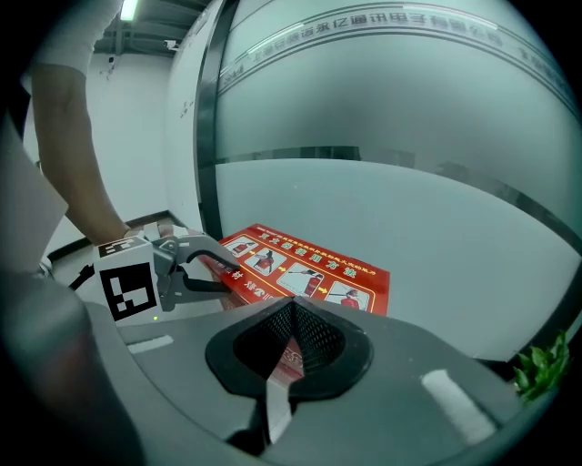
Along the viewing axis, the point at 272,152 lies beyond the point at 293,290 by 30.3 cm.
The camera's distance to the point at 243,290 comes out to 19.6 cm.
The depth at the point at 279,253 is 27.6 cm.
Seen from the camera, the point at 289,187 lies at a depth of 50.6 cm.
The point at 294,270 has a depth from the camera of 23.6 cm.
